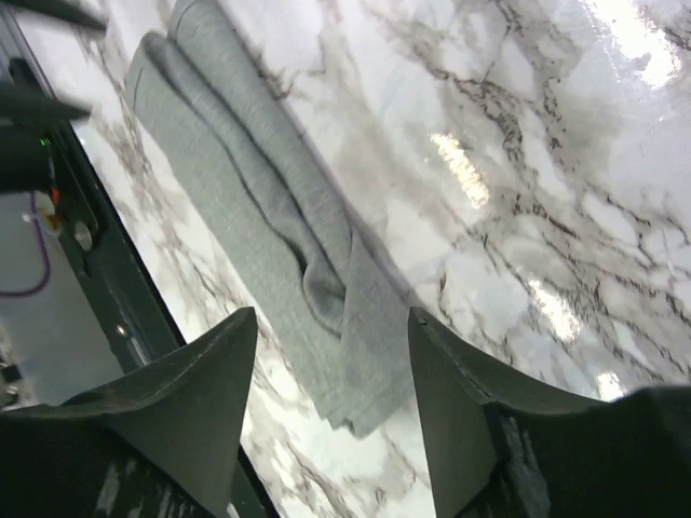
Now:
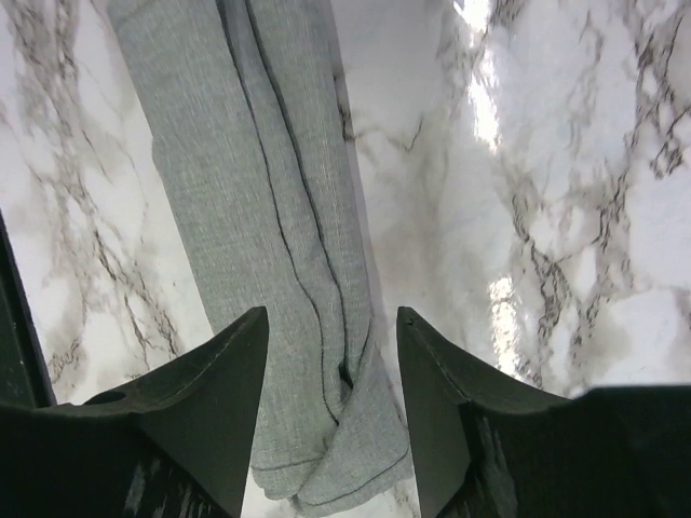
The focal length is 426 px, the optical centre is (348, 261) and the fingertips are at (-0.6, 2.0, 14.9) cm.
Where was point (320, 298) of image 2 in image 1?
[291, 233]
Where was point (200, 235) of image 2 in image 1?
[215, 226]
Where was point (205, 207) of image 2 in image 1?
[210, 204]
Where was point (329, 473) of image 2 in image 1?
[352, 381]
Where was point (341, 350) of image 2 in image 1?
[323, 269]
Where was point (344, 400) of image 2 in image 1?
[340, 312]
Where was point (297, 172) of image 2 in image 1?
[247, 142]
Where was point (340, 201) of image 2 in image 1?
[283, 145]
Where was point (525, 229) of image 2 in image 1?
[439, 68]
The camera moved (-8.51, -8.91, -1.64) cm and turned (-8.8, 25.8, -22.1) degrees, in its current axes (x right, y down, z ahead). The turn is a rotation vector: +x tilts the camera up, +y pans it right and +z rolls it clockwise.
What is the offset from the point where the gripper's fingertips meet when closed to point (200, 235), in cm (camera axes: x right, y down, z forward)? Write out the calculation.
Match in image 1: (215, 226)
Lens distortion: small
Corrected for the turn = (215, 226) rotated by (8.8, -25.8, 22.1) degrees = (-7, 29)
Parallax in x = -7 - 200 = -207 px
Pixels from centre = -7 - 348 = -355 px
Depth = (focal length * move right - pixels from centre * move ahead) / parallax = (426 * (-8.51) - (-355) * (-1.64)) / (-207) = (-3625.26 - 582.2) / (-207) = -4207.46 / (-207) = 20.3 cm
Right of the camera = (x - centre x) * depth / focal length = (200 - 348) * 20.3 / 426 = -7.1 cm
Down from the camera = (y - centre y) * depth / focal length = (235 - 261) * 20.3 / 426 = -1.2 cm
From the fingertips = (right, down, depth) - fingertips = (-7.1, -1.2, 20.3) - (-0.6, 2.0, 14.9) = (-6.5, -3.2, 5.4) cm
Would the fingertips close on that exact spot? no
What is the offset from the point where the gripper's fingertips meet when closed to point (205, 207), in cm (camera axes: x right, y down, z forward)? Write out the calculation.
Match in image 1: (210, 204)
Lens distortion: small
Corrected for the turn = (210, 204) rotated by (8.8, -25.8, 22.1) degrees = (-5, -4)
Parallax in y = -4 - 207 = -211 px
Pixels from centre = -4 - 261 = -265 px
Depth = (focal length * move down - pixels from centre * move ahead) / parallax = (426 * (-8.91) - (-265) * (-1.64)) / (-211) = (-3795.66 - 434.6) / (-211) = -4230.26 / (-211) = 20.0 cm
Right of the camera = (x - centre x) * depth / focal length = (205 - 348) * 20.0 / 426 = -6.7 cm
Down from the camera = (y - centre y) * depth / focal length = (207 - 261) * 20.0 / 426 = -2.5 cm
From the fingertips = (right, down, depth) - fingertips = (-6.7, -2.5, 20.0) - (-0.6, 2.0, 14.9) = (-6.1, -4.5, 5.1) cm
Would the fingertips close on that exact spot? no
